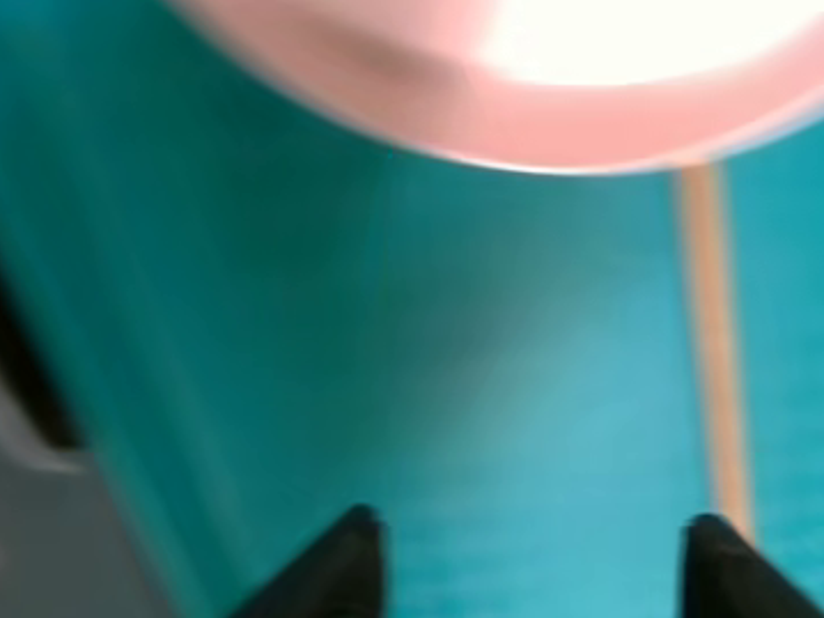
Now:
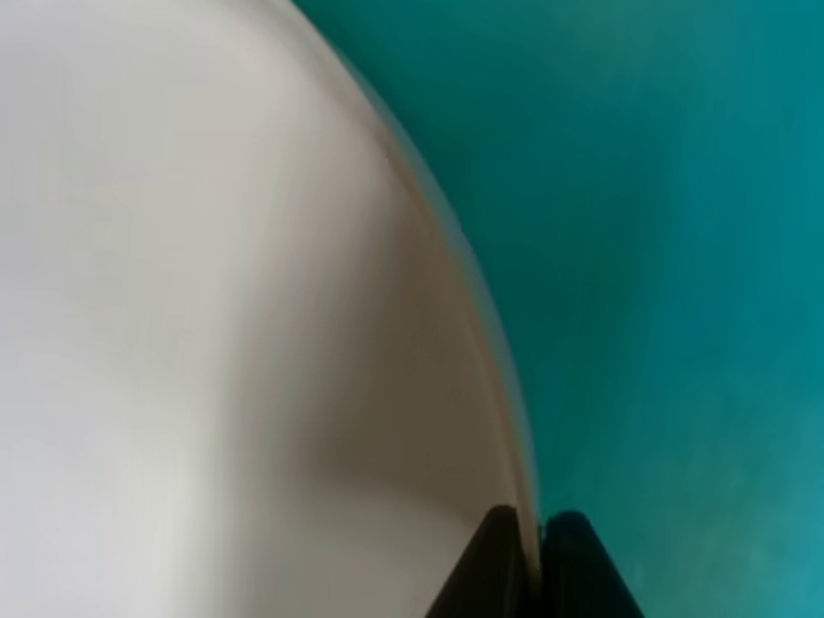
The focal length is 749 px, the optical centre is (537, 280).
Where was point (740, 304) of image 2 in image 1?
out of view
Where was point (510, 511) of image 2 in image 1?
on the gripper
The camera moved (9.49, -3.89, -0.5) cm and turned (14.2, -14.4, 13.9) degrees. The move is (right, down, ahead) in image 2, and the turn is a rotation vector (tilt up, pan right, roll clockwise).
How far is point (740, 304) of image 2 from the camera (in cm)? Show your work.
Same point in image 1: out of view, so can't triangulate
Depth ~ 16.7 cm
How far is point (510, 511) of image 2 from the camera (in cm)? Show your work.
Same point in image 1: it moves with the camera, so can't triangulate
Depth ~ 9.0 cm
